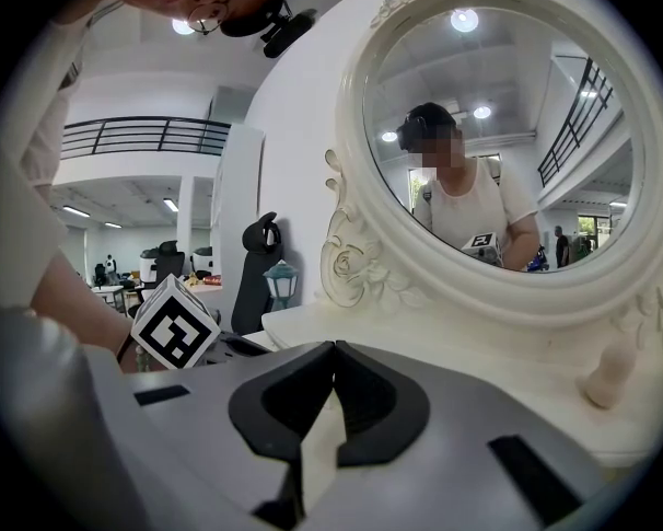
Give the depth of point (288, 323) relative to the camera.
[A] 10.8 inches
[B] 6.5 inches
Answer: A
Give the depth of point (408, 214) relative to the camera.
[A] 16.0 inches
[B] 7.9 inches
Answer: B
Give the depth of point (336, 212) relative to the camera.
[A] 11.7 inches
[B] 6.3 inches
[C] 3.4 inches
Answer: A
